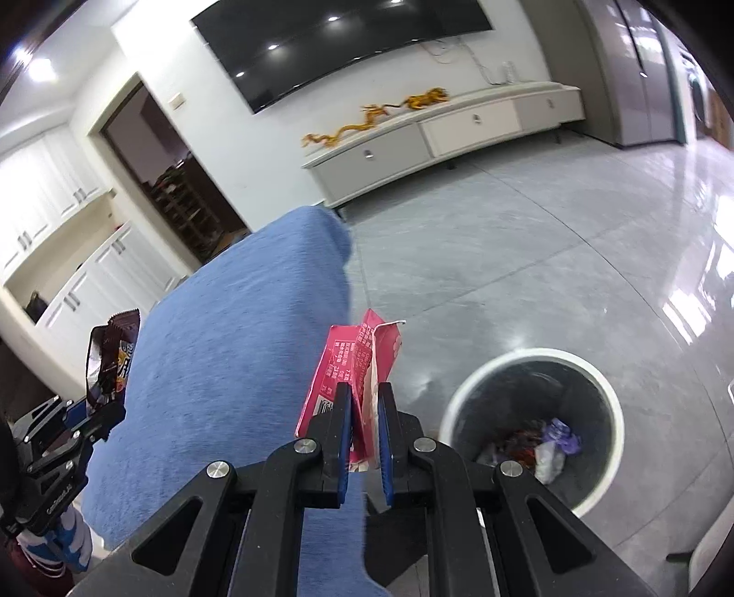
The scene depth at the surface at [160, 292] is 205.1 centimetres.
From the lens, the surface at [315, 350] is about 28.9 centimetres away.
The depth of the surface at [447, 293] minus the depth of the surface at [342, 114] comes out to -45.6 centimetres.
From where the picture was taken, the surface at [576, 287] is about 63.7 centimetres away.
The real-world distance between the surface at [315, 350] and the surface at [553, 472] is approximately 42.4 centimetres.
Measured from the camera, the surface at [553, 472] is 33.3 centimetres away.
